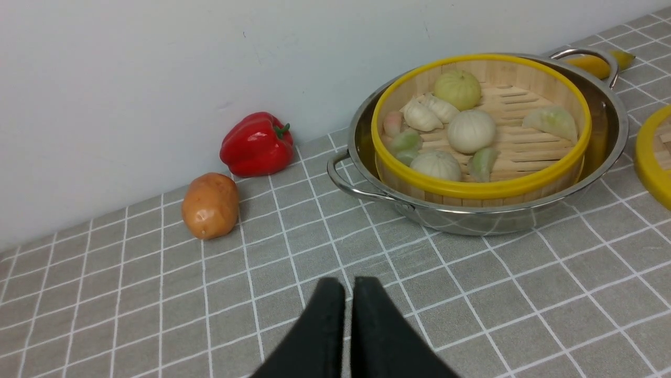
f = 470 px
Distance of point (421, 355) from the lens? 8.0 cm
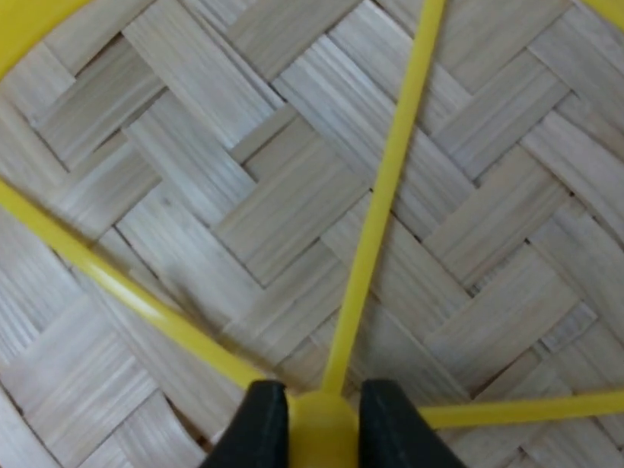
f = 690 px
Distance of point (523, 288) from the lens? 12.1 cm
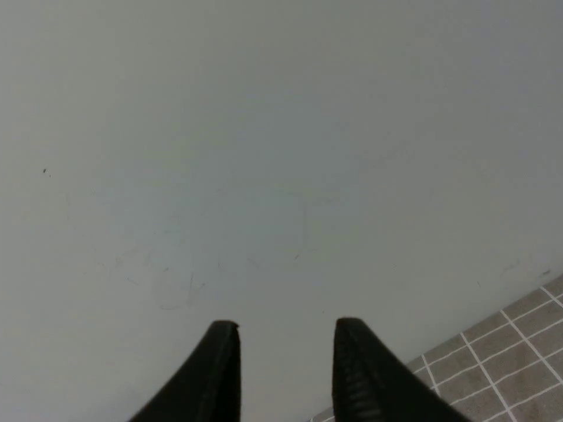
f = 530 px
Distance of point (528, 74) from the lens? 50.4 cm
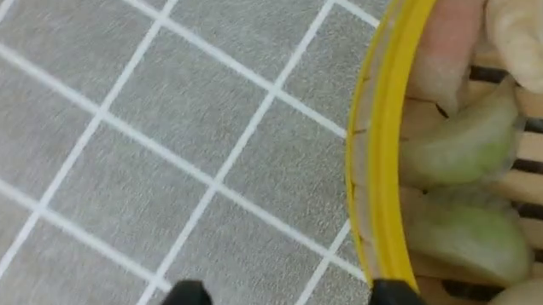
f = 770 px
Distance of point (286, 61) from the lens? 26.5 cm
